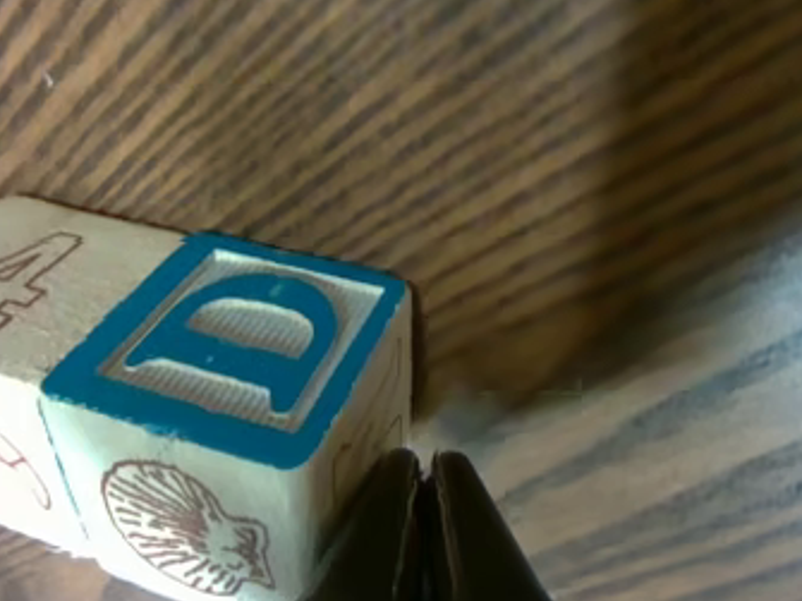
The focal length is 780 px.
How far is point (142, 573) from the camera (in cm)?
9.0
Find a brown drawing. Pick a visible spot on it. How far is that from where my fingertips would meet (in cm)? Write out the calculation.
Where the fingertips would meet: pixel (419, 494), depth ≈ 9.5 cm
Brown drawing: pixel (202, 544), depth ≈ 8.2 cm
Ahead = object depth - fingertip depth = 8.2 - 9.5 = -1.3 cm
Right of the fingertips ≈ -2.3 cm
Down from the fingertips ≈ 0.1 cm
Straight-line distance = √(ahead² + right² + down²) = √((-1.3)² + (-2.3)² + 0.1²) = 2.6 cm
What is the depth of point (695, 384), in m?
0.086
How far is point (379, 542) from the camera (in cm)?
6.9
